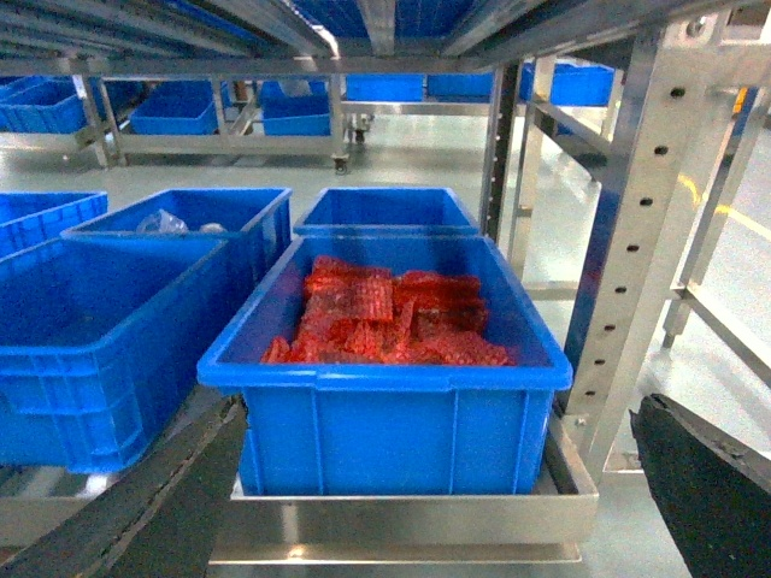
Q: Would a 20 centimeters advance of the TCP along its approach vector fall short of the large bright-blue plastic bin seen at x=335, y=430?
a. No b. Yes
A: b
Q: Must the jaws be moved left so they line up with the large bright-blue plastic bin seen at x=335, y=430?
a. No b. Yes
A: b
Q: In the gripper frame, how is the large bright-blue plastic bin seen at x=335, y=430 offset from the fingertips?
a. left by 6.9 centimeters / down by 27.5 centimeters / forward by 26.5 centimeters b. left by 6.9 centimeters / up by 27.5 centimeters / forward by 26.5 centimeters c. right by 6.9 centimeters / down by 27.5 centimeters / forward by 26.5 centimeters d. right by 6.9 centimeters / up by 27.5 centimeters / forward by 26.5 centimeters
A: a
